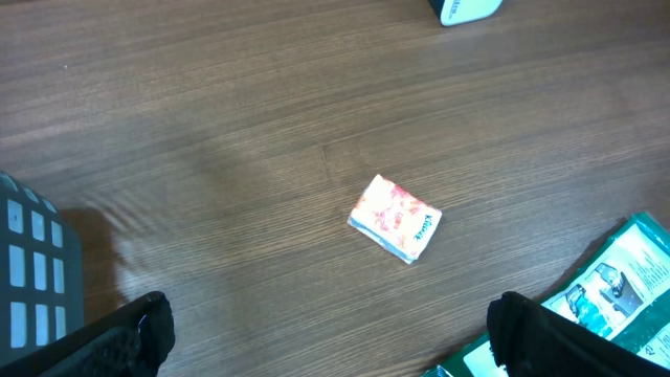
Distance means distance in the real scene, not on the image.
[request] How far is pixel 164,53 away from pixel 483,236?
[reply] ~409 millimeters
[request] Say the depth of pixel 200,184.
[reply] ~341 millimeters
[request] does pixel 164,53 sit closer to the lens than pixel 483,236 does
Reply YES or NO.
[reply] NO
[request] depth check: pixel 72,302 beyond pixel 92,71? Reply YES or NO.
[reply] NO
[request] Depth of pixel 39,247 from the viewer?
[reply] ~249 millimeters
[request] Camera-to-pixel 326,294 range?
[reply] ~313 millimeters
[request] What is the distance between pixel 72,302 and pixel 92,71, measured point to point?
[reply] ~255 millimeters
